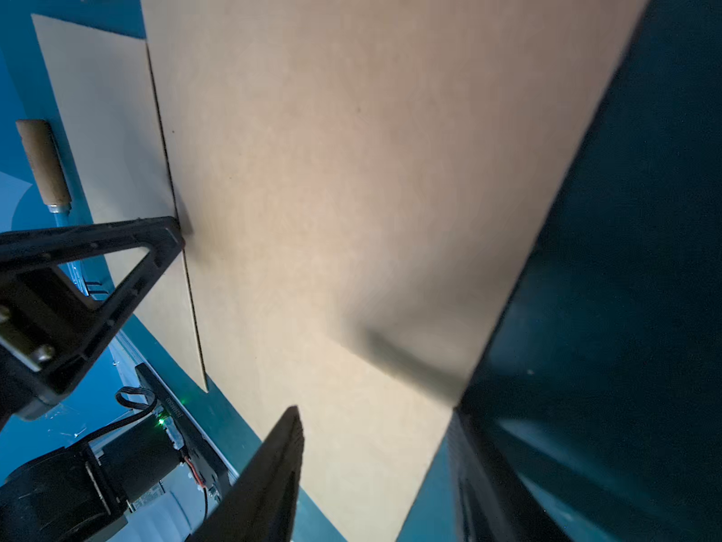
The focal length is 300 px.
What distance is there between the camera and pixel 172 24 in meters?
0.12

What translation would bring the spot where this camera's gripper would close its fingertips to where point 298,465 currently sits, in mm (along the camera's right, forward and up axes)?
(-24, 6, -14)

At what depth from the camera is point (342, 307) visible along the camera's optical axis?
0.363 ft

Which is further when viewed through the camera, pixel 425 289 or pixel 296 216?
pixel 296 216

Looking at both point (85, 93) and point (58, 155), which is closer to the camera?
point (85, 93)

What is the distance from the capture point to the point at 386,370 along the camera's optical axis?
108 millimetres

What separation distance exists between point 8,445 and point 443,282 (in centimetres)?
78.2

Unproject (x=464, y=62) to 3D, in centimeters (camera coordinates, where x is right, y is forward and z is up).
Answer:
(2.1, 5.9, 4.0)

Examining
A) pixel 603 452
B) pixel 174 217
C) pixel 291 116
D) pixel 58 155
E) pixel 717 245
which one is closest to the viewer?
pixel 717 245

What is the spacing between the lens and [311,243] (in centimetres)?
10.8

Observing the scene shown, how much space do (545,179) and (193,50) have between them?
128mm

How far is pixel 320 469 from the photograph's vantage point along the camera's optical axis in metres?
0.17

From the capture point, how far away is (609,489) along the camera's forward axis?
0.239 feet

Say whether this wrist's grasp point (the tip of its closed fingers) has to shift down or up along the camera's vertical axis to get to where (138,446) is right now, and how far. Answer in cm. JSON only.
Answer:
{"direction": "down", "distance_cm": 12.4}

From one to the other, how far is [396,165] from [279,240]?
0.197 ft

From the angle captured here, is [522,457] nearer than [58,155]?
Yes

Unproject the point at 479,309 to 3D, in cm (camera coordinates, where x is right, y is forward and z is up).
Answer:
(3.1, 7.8, -0.9)

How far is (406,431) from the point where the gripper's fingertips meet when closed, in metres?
0.02

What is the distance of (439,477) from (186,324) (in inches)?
7.85

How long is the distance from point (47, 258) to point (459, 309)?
0.17m

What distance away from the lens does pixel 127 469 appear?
0.33 m

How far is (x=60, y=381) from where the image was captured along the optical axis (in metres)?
0.14

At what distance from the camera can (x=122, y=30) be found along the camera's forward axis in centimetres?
14.5

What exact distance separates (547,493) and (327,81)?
120mm

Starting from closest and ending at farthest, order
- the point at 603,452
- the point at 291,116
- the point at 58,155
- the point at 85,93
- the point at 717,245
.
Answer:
the point at 717,245 < the point at 603,452 < the point at 291,116 < the point at 85,93 < the point at 58,155

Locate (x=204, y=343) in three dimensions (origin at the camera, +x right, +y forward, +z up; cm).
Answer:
(-11.0, 22.1, -4.7)

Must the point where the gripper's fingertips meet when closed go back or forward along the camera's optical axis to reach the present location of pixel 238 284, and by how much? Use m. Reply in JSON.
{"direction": "forward", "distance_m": 0.058}
